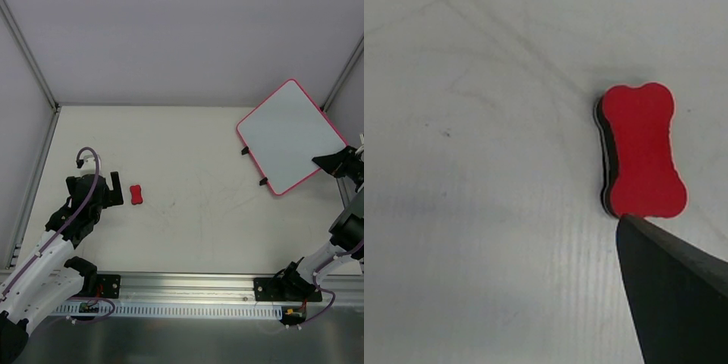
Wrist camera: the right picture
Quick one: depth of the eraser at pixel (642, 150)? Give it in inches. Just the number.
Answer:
10.8
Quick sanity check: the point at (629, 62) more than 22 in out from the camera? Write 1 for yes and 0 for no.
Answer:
0
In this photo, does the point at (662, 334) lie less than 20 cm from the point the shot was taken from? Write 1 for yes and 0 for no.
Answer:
1
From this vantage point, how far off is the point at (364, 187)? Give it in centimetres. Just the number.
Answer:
27.1
